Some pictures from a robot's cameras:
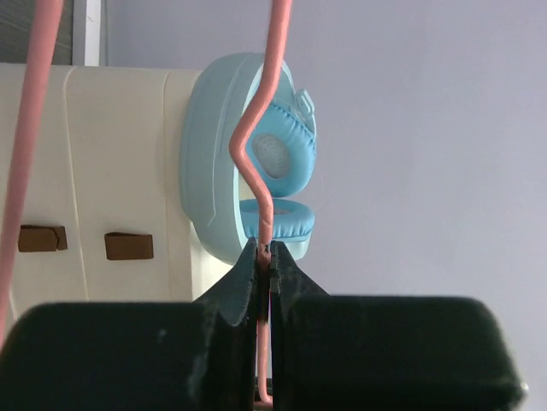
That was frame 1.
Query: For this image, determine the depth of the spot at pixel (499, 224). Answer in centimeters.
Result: 56.5 cm.
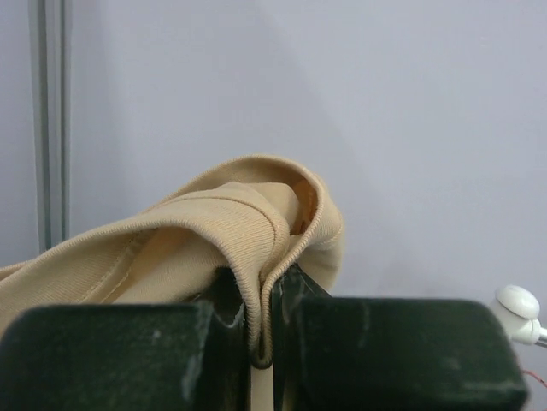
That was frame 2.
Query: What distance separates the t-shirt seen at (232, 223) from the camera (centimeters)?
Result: 10.3 cm.
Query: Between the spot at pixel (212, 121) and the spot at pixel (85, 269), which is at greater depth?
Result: The spot at pixel (212, 121).
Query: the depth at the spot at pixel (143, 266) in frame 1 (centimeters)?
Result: 27.3 cm.
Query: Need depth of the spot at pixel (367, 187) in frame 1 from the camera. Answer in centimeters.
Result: 58.5 cm.
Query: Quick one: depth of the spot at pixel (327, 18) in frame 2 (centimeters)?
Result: 39.4 cm.
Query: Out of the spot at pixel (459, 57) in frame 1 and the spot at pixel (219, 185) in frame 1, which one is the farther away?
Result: The spot at pixel (459, 57) in frame 1.
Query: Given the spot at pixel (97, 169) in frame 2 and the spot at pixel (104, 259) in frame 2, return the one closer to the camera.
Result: The spot at pixel (104, 259) in frame 2.
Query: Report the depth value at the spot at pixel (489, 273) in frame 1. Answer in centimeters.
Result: 58.2 cm.
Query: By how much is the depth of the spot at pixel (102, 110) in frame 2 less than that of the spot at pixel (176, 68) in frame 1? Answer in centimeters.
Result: 14.4 cm.
